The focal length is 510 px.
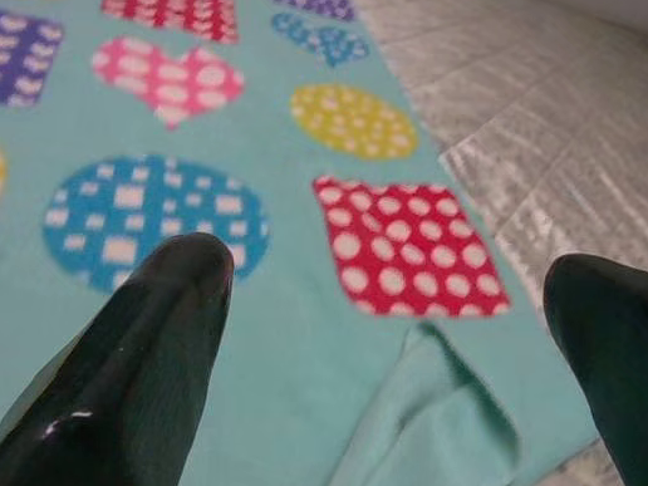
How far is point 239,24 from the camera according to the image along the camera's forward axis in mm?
585

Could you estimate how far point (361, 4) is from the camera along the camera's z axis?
0.798m

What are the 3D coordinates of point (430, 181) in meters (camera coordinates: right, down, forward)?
(0.099, -0.057, 0.467)

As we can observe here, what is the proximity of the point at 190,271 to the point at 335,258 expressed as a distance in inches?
10.72

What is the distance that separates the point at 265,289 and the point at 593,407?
245mm

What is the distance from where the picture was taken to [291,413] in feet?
0.854

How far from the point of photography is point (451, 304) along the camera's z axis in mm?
358

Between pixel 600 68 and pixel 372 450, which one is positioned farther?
pixel 600 68

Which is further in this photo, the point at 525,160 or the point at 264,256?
the point at 525,160

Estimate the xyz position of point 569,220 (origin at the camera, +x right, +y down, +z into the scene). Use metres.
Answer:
(0.255, -0.023, 0.509)

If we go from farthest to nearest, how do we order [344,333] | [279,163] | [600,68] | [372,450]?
1. [600,68]
2. [279,163]
3. [344,333]
4. [372,450]

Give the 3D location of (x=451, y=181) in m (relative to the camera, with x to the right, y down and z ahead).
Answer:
(0.123, -0.059, 0.481)

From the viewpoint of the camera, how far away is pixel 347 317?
319mm

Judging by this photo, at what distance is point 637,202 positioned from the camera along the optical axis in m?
0.587

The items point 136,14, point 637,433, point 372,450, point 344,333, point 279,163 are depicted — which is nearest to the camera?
point 637,433

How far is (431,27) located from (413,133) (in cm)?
40.2

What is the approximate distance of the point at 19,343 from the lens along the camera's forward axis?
0.248 metres

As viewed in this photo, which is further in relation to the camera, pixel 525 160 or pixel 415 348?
pixel 525 160

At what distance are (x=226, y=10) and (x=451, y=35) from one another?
40.9 centimetres

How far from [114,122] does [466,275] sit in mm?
291

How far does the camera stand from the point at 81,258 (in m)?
0.294

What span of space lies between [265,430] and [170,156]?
8.71 inches

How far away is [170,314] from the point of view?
0.236 feet
